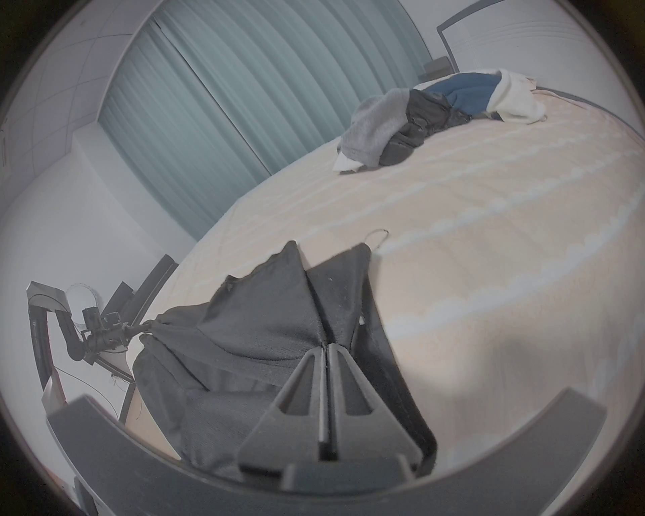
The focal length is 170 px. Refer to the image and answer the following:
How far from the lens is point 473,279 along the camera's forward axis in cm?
9.0

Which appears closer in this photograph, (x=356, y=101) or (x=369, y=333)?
(x=369, y=333)

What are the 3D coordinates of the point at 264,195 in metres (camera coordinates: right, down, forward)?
(-0.261, -0.288, 0.749)

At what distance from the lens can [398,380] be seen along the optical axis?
7.9 cm

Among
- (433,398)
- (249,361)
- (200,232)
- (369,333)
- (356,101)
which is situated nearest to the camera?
(433,398)

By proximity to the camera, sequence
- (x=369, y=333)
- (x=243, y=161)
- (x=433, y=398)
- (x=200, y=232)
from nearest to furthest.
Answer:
(x=433, y=398) < (x=369, y=333) < (x=243, y=161) < (x=200, y=232)

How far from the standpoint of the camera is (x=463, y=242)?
0.366ft

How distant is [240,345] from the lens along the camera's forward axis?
134mm

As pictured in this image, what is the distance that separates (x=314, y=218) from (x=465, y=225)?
203 millimetres

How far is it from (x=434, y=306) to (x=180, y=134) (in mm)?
2294

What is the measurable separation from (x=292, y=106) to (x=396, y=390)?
67.16 inches

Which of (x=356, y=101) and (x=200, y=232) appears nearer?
(x=356, y=101)

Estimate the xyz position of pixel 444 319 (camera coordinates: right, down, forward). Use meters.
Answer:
(0.073, 0.036, 0.087)

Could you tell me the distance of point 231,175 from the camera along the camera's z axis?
158.7 cm

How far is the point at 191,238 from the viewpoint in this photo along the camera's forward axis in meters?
2.123

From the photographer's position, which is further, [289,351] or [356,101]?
[356,101]

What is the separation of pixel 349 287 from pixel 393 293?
0.107 ft

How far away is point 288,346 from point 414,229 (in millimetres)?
144

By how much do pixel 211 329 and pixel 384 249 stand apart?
201mm

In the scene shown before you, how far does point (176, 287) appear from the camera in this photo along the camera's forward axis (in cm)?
55.7

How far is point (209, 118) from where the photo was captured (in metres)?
1.177

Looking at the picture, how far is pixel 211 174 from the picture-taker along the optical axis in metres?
1.583

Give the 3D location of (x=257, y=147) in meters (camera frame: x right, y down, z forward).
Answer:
(-0.595, -1.019, 1.385)
